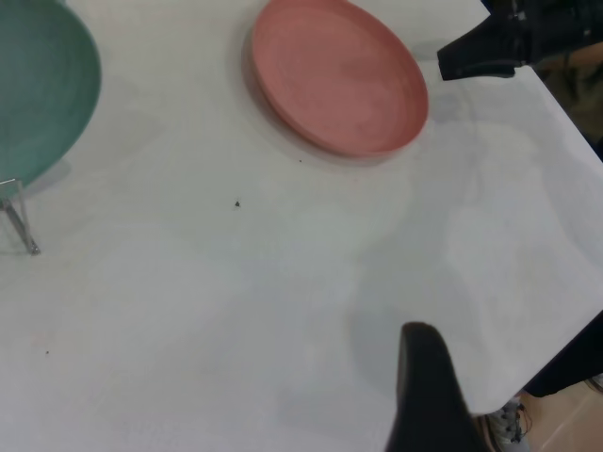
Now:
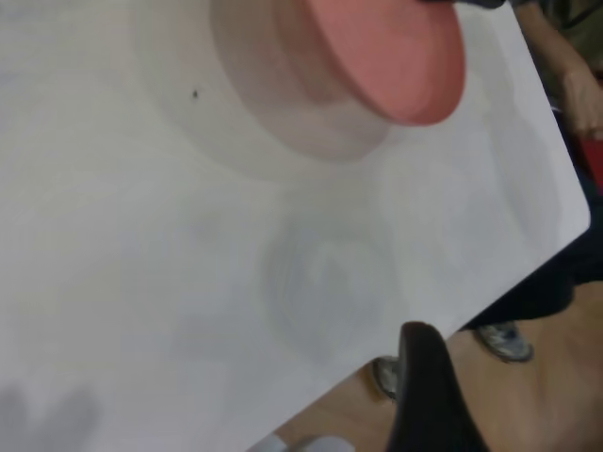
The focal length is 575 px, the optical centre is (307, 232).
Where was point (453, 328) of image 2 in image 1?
[524, 378]
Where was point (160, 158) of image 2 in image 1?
[219, 264]
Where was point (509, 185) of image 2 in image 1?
[562, 228]
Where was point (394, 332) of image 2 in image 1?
[464, 389]
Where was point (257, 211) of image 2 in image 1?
[310, 294]
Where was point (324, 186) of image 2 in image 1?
[370, 262]
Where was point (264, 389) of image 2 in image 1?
out of view
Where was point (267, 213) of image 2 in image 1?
[319, 295]
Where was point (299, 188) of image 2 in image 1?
[345, 268]
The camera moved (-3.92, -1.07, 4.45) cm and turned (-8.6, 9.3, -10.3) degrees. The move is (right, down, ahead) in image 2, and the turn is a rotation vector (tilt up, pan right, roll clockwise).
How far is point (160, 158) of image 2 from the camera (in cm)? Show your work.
Match in image 1: (219, 264)
Lens distortion: small
With the camera's turn undone = (219, 264) rotated by (8.6, -9.3, 10.3) degrees = (123, 152)
Shift in x = 123 - 160 = -37 px
Pixels from centre = 123 - 307 = -184 px
Depth = (focal length * move right - pixels from centre * move ahead) / shift = (575 * (-3.92) - (-184) * 4.45) / (-37) = (-2254 - (-818.8)) / (-37) = -1435.2 / (-37) = 38.8 cm
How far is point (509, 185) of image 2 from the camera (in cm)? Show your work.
Match in image 1: (562, 228)
Lens distortion: small
With the camera's turn undone = (562, 228) rotated by (8.6, -9.3, 10.3) degrees = (463, 179)
Shift in x = 463 - 509 = -46 px
Pixels from centre = 463 - 307 = 156 px
Depth = (focal length * move right - pixels from centre * move ahead) / shift = (575 * (-3.92) - 156 * 4.45) / (-46) = (-2254 - 694.2) / (-46) = -2948.2 / (-46) = 64.1 cm
